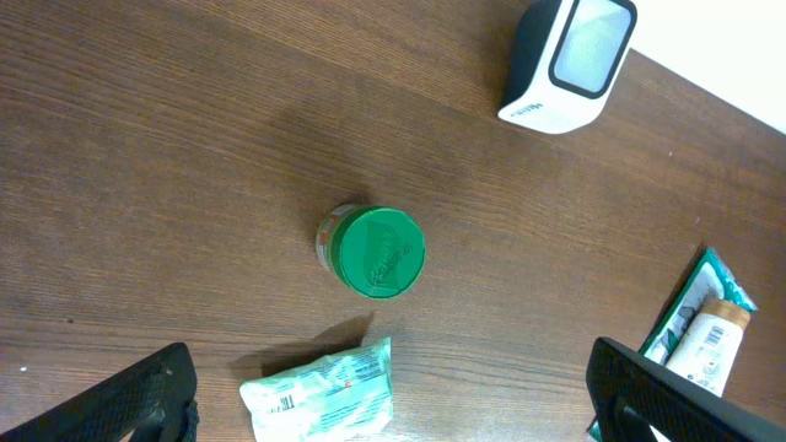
In a straight line, how far is the green-lidded jar at (370, 235) from the fingertips? Report lengths in centimeters. No need to be exact.
Approximately 18 centimetres.
